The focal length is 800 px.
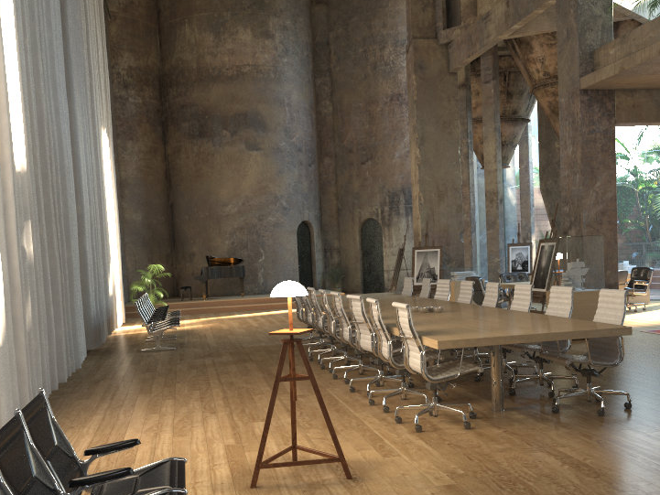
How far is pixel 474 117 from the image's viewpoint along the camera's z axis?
22.0m

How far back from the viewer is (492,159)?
19.0m

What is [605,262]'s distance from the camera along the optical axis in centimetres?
1290

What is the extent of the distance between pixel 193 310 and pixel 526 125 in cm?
1113

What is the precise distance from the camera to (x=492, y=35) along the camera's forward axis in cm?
1704

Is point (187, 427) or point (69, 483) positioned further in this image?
point (187, 427)

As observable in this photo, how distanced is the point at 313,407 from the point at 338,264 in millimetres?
20237

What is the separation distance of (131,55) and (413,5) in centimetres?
981

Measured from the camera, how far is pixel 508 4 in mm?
16177

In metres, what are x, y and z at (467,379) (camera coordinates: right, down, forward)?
(1.52, 1.45, 8.76)

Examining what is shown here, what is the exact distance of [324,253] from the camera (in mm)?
27701

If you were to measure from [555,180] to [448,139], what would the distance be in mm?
2940

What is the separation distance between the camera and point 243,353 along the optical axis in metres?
12.3

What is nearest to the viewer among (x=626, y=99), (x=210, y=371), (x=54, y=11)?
(x=210, y=371)

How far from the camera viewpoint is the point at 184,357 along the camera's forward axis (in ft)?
40.2

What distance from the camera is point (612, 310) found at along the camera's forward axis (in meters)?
6.84

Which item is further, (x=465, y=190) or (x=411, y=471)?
(x=465, y=190)

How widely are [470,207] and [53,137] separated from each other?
12.5m

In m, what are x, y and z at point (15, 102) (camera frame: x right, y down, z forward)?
(-3.10, -1.42, 8.18)

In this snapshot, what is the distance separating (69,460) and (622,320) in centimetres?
465

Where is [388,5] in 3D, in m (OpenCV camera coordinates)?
(1.88, -7.65, 26.40)

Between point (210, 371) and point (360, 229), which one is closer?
point (210, 371)

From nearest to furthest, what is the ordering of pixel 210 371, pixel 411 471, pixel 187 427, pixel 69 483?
pixel 69 483, pixel 411 471, pixel 187 427, pixel 210 371
